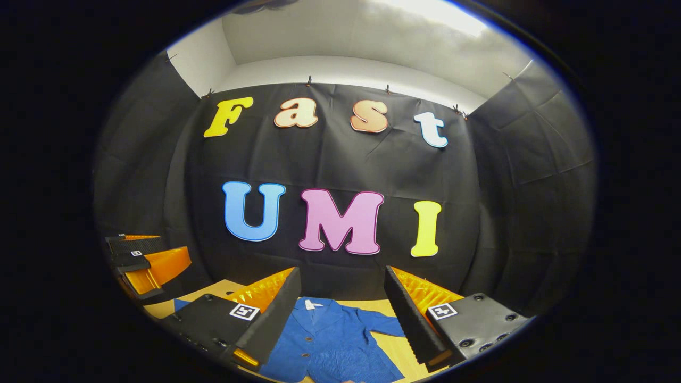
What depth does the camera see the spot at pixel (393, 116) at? 92.1 cm.
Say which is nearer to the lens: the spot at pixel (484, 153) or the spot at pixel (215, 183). The spot at pixel (215, 183).
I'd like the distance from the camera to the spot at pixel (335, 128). 85.4 cm.
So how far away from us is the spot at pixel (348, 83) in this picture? 103.5 cm.
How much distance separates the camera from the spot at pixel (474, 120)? 91.6 cm.
